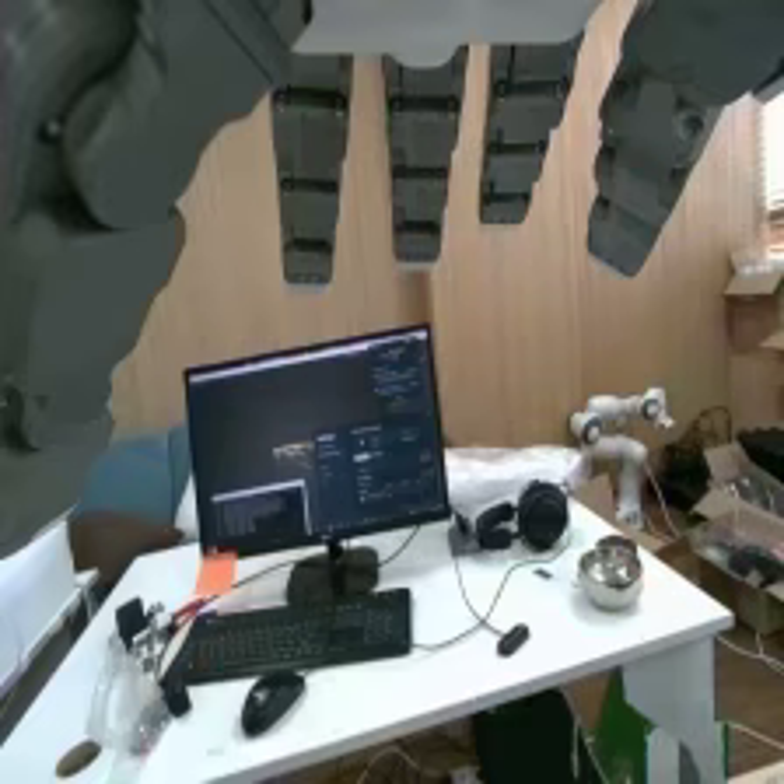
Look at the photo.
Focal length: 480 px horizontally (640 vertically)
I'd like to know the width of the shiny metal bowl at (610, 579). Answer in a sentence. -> The breadth of the shiny metal bowl at (610, 579) is about 10.7 cm.
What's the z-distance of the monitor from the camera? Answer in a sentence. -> The range from the camera to the monitor is 102.3 cm.
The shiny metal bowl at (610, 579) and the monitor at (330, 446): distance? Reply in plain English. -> Straight-line distance, the shiny metal bowl at (610, 579) to the monitor at (330, 446): 57.2 cm.
